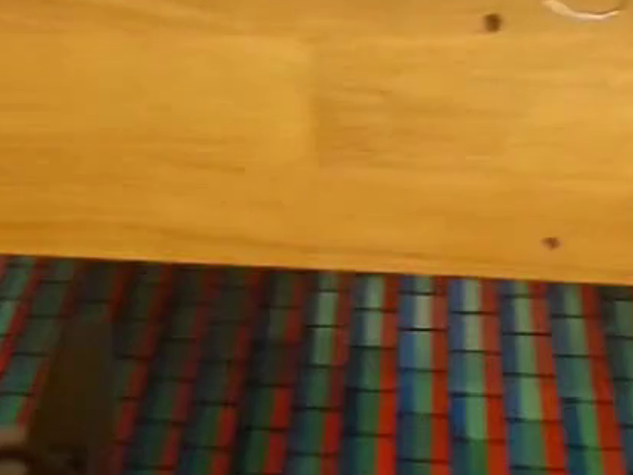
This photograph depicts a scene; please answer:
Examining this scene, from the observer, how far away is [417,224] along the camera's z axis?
0.608 m

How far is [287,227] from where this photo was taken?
0.618 metres

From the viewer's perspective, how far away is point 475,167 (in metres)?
0.583

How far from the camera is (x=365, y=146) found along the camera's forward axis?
0.582m

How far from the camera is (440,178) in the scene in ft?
1.933

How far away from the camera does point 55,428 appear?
125 mm

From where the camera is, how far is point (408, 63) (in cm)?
55.2

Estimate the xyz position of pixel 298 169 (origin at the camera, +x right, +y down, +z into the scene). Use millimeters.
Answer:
(-11, -36, 595)

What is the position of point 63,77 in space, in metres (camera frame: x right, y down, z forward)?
(-0.131, -0.083, 0.573)

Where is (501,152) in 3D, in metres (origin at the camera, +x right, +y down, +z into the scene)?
(0.092, -0.043, 0.577)

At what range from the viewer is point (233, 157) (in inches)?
23.36

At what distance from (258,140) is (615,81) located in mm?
176

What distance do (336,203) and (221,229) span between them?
6.8 cm

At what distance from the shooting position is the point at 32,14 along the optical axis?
55.3cm
